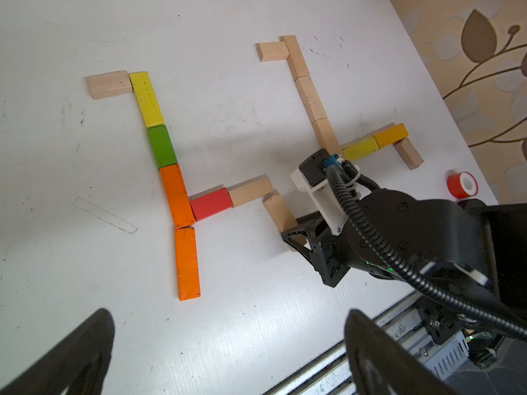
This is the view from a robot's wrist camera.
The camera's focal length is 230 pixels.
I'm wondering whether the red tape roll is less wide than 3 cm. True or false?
false
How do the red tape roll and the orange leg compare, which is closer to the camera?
Pretty sure it's the orange leg.
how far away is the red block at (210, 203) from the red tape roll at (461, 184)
52.3 cm
